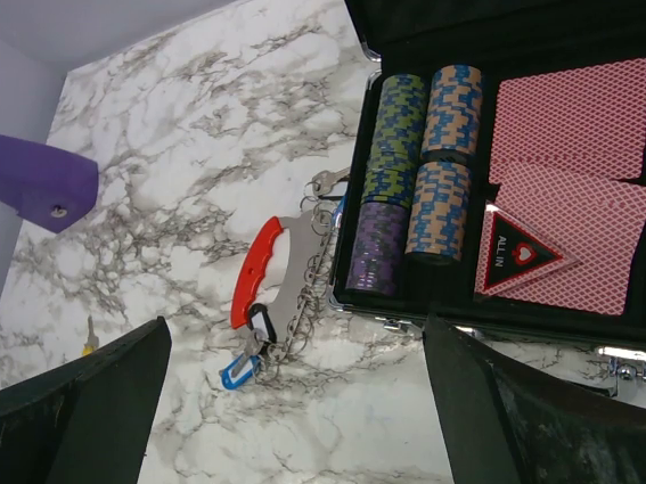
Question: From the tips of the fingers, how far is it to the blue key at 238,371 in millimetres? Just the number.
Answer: 287

